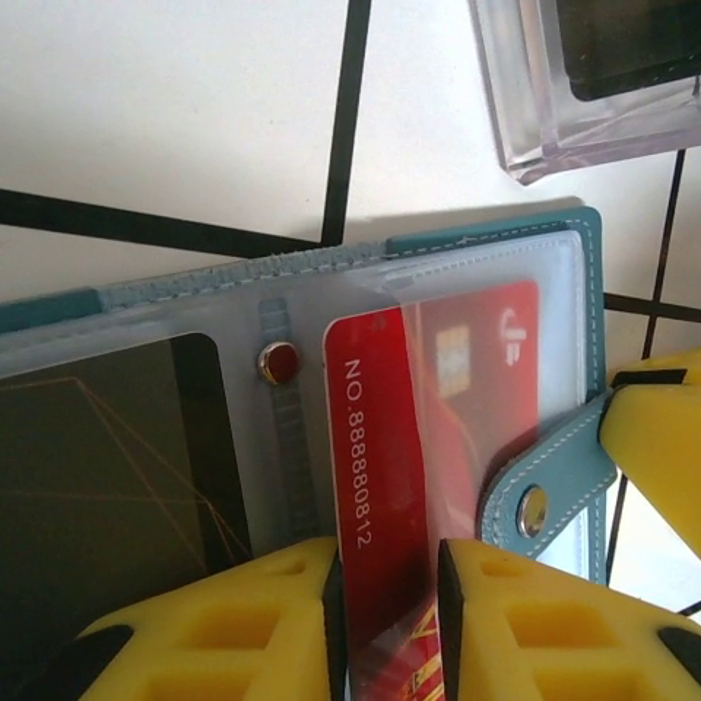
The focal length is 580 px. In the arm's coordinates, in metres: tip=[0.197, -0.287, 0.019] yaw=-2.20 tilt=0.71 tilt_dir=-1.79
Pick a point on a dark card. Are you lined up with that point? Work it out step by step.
Dark card: at (69, 498)
Where the gripper would land, going straight down: (394, 564)
Offset right in the picture ≈ -0.044 m
Offset up in the picture ≈ 0.022 m
Picture right, in the arm's axes = (cos(yaw), sin(yaw)) = (cos(-2.20), sin(-2.20)) = (-0.589, -0.808)
Picture up, in the arm's axes = (-sin(yaw), cos(yaw)) = (0.808, -0.589)
Move = offset right · picture right + offset up · picture up = -0.044 · (-0.589, -0.808) + 0.022 · (0.808, -0.589) = (0.044, 0.023) m
Target = tip + move = (0.197, -0.287) + (0.044, 0.023) = (0.241, -0.264) m
Length of the move = √(0.044² + 0.023²) = 0.050 m
Lined up (within 0.02 m)? 0.050 ≥ 0.02, so no
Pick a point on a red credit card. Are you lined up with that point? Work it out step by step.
Red credit card: at (418, 424)
Where the gripper would land, going straight down: (394, 564)
Offset right in the picture ≈ 0.003 m
Offset up in the picture ≈ 0.025 m
Picture right, in the arm's axes = (cos(yaw), sin(yaw)) = (cos(-2.20), sin(-2.20)) = (-0.589, -0.808)
Picture up, in the arm's axes = (-sin(yaw), cos(yaw)) = (0.808, -0.589)
Move = offset right · picture right + offset up · picture up = 0.003 · (-0.589, -0.808) + 0.025 · (0.808, -0.589) = (0.018, -0.017) m
Target = tip + move = (0.197, -0.287) + (0.018, -0.017) = (0.215, -0.304) m
Length of the move = √(0.018² + (-0.017)²) = 0.025 m
Lined up (within 0.02 m)? 0.025 ≥ 0.02, so no
